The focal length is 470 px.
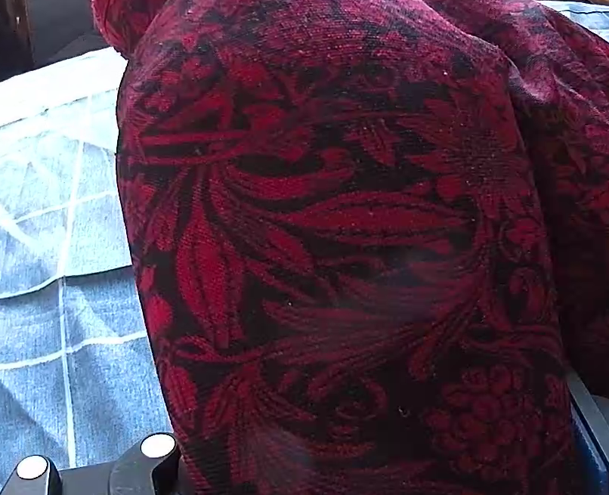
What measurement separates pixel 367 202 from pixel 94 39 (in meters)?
1.288

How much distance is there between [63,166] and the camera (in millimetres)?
334

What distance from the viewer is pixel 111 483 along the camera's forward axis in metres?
0.075

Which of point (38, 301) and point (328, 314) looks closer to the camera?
point (328, 314)

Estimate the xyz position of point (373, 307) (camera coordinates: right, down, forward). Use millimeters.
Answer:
(12, 11, 83)

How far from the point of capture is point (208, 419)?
0.262ft

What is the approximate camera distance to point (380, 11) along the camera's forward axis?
9.7 centimetres

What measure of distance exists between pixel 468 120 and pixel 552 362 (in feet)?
0.182

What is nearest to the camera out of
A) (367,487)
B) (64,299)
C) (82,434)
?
(367,487)

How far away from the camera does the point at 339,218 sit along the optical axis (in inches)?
3.38

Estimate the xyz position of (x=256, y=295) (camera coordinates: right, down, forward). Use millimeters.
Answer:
(-9, 9, 84)

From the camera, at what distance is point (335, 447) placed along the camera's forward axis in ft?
0.261

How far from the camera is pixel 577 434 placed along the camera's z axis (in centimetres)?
8.4

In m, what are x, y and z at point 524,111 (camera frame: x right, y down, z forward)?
(0.058, -0.037, 0.111)

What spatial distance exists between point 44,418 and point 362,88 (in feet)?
0.696

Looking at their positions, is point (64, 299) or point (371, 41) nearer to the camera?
point (371, 41)

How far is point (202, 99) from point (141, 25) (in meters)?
0.057

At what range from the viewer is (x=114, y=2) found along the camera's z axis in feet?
0.414

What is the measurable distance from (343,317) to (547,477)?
0.055m

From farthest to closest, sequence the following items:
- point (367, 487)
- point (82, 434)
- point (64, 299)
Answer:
point (64, 299)
point (82, 434)
point (367, 487)

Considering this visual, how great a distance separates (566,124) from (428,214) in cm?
6.1

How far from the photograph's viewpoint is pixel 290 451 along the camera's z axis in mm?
79

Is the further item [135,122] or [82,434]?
[82,434]
